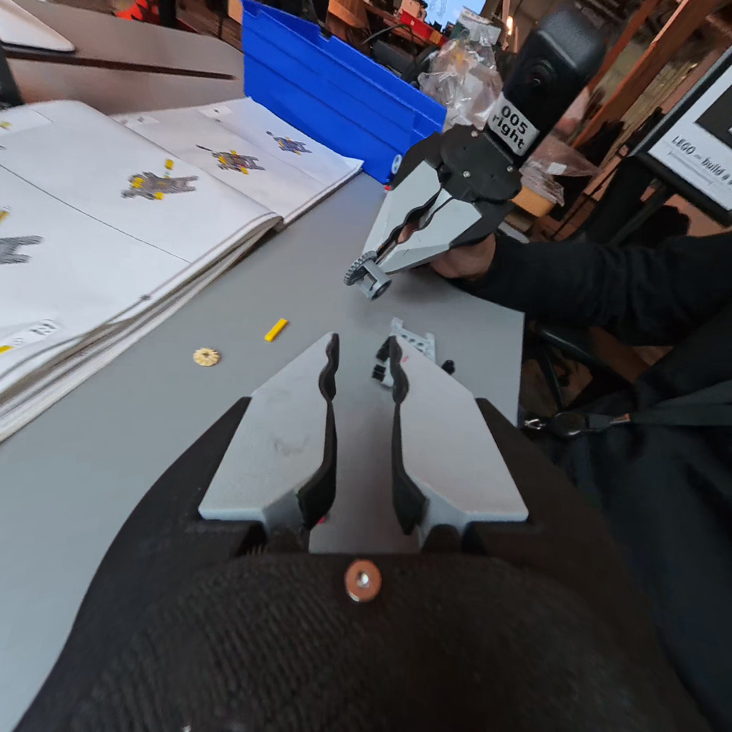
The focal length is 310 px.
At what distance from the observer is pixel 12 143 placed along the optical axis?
21.6cm

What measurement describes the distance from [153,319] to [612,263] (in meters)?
0.469

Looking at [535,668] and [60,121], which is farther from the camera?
[60,121]

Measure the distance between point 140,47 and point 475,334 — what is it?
24.34 inches

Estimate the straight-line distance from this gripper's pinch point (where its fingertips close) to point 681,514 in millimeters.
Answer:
261

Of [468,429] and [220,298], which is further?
[220,298]

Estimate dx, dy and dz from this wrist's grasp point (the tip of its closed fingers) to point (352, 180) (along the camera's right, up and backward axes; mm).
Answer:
(-19, 253, -293)

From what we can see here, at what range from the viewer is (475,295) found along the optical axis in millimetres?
375

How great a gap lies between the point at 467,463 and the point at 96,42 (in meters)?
0.652

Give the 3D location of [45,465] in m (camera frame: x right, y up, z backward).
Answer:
(-0.133, -0.041, -0.128)

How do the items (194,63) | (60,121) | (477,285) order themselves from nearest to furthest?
(60,121) < (477,285) < (194,63)

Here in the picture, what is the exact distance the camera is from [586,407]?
336 millimetres

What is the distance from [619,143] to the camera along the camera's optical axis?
8.892ft

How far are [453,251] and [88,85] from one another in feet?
1.367

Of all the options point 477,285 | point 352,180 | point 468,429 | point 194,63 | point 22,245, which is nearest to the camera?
point 468,429

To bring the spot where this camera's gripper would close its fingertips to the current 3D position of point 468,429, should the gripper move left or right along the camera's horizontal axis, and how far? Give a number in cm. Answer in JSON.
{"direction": "right", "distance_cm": 2.8}

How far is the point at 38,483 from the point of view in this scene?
0.123 m

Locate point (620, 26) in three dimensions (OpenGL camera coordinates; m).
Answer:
(3.105, 4.141, -3.742)

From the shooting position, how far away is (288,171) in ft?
1.216

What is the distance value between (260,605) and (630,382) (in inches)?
21.28

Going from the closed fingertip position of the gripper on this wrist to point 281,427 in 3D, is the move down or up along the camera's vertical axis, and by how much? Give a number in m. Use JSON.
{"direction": "down", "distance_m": 0.032}

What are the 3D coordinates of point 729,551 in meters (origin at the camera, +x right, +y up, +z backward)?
(0.230, -0.117, -0.194)

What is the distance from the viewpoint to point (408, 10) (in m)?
3.927

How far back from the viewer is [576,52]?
0.552ft

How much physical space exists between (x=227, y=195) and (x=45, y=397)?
212 mm

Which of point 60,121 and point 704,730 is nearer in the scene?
point 704,730

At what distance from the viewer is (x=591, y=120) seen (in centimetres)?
282.3
